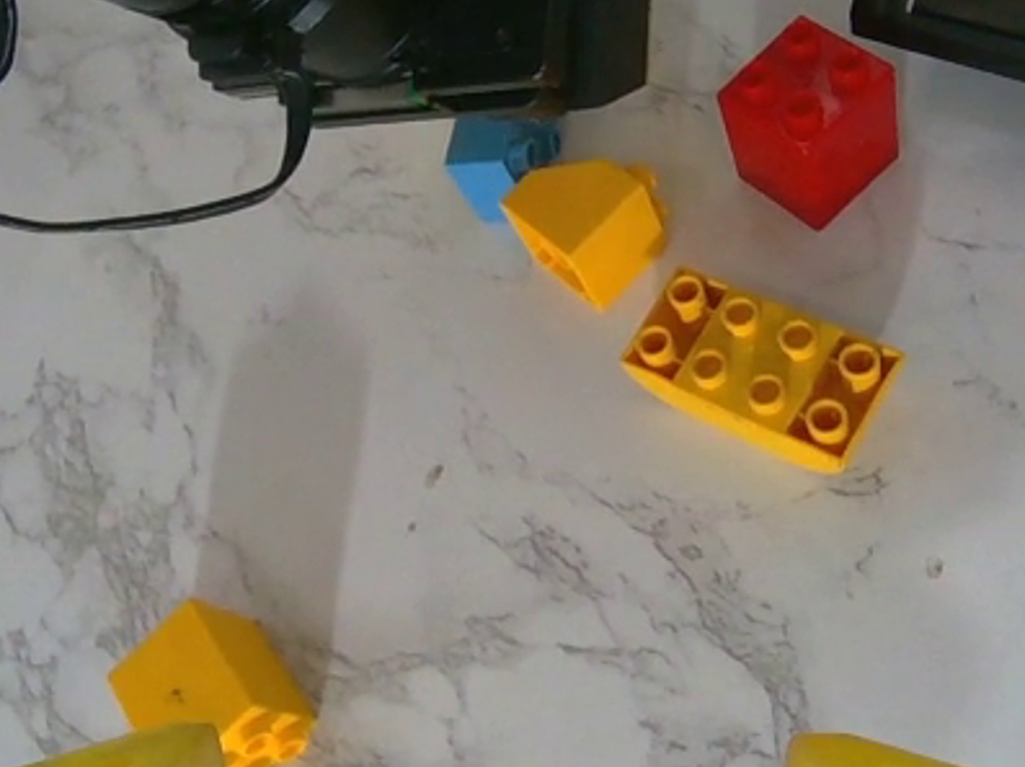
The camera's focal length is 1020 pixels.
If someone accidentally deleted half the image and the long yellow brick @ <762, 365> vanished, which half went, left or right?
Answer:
right
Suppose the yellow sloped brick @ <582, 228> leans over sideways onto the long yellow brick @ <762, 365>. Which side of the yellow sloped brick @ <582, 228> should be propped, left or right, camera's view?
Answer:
right
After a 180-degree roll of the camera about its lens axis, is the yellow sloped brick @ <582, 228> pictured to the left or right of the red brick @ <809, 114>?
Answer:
right
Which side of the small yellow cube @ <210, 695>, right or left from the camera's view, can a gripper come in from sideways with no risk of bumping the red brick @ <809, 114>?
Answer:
left
